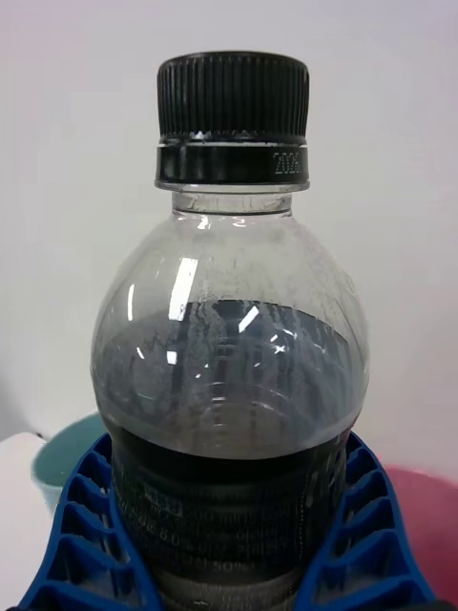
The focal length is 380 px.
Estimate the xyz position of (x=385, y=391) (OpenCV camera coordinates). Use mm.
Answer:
(146, 76, 341)

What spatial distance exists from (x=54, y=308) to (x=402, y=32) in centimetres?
61.9

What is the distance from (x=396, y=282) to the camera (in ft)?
1.01

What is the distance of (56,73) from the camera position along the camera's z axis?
48.6 cm

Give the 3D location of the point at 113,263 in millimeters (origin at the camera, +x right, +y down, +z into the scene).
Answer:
(-155, -63, 520)

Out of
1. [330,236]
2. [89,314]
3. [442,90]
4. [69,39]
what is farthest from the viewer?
[89,314]

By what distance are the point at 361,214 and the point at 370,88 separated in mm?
95

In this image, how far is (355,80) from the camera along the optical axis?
0.29 metres

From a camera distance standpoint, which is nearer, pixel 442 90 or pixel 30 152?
pixel 442 90

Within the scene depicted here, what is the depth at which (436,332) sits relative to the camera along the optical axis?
296 millimetres

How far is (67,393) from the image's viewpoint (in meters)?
0.75

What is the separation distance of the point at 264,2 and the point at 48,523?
0.79m

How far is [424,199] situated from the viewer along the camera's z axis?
283 millimetres

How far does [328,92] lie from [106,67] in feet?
0.91

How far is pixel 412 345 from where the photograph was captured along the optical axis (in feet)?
1.02

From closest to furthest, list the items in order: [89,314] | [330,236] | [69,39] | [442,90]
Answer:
1. [442,90]
2. [330,236]
3. [69,39]
4. [89,314]

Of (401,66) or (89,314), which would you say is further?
(89,314)

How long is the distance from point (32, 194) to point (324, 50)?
0.49 m

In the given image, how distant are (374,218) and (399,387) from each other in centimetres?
14.9

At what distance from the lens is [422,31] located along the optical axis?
0.26 meters

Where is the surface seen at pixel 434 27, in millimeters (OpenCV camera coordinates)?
(142, -190, 251)

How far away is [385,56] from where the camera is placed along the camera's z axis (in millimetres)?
273

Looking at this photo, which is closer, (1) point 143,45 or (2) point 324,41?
(2) point 324,41
